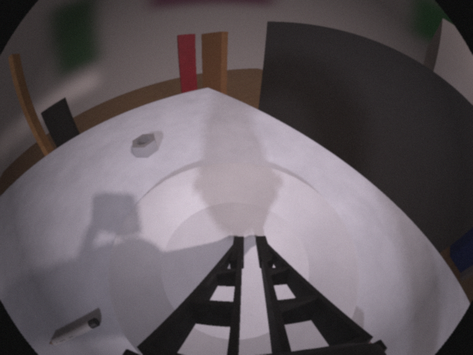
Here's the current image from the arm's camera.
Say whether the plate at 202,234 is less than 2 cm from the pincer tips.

no

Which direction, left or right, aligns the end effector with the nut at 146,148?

left

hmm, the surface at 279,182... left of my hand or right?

right

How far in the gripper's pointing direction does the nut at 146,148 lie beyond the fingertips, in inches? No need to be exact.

3

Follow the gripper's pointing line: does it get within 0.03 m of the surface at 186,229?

no

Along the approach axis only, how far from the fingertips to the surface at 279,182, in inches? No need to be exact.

2

